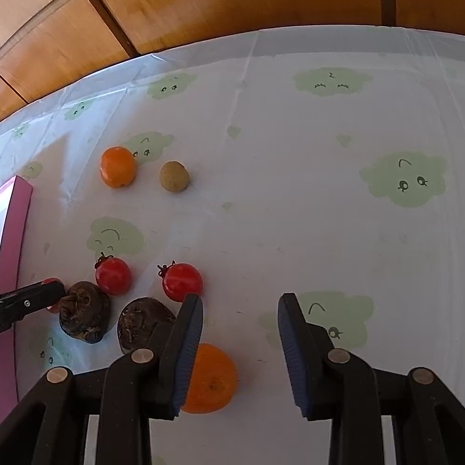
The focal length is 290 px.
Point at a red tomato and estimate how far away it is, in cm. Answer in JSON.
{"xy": [181, 278], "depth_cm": 17.5}
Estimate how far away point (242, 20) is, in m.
0.312
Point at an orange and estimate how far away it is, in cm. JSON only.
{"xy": [213, 384], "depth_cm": 13.4}
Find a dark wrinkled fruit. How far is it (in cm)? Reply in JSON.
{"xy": [143, 314], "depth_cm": 17.0}
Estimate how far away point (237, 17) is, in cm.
31.0
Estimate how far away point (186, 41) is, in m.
0.360
